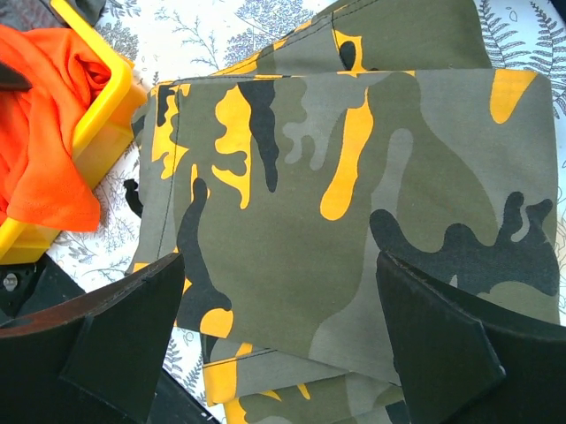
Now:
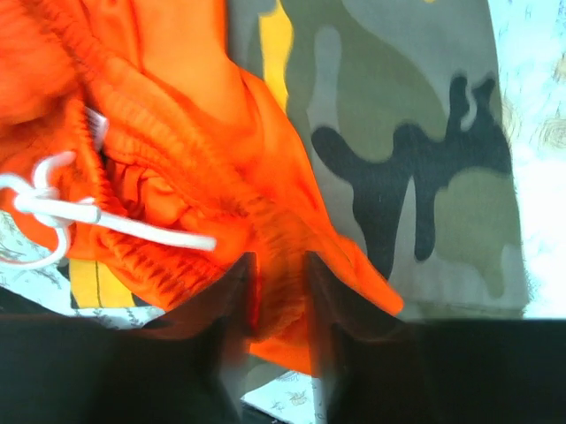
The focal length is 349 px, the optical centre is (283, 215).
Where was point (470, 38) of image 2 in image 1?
[533, 163]
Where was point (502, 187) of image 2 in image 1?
[545, 305]
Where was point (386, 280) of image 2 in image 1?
hidden
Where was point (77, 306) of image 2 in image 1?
hidden
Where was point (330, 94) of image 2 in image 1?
[394, 184]
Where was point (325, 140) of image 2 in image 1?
[382, 222]
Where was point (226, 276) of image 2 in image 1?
on the gripper
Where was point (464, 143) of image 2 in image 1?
[512, 255]
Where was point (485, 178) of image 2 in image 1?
[527, 293]
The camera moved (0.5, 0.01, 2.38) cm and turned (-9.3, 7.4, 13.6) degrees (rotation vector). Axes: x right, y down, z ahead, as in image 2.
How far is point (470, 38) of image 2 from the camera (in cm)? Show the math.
Same point in image 1: (533, 163)
Lens distortion: small
Without the rotation = (533, 163) rotated by (9.3, -7.4, -13.6) degrees = (456, 58)
Parallax in y = 58 - 38 = 20 px
Pixels from centre = 58 - 215 = -157 px
Depth = (focal length × move down - pixels from centre × move ahead) / parallax = (349 × 0.01 - (-157) × 2.38) / 20 = (3.49 - (-373.66)) / 20 = 377.15 / 20 = 18.9 cm
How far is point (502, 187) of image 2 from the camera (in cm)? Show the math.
Same point in image 1: (545, 305)
Lens distortion: small
Without the rotation = (545, 305) rotated by (9.3, -7.4, -13.6) degrees = (484, 190)
Parallax in x = 484 - 502 = -18 px
Pixels from centre = 484 - 283 = 201 px
Depth = (focal length × move right - pixels from centre × move ahead) / parallax = (349 × 0.5 - 201 × 2.38) / (-18) = (174.5 - 478.38) / (-18) = -303.88 / (-18) = 16.9 cm
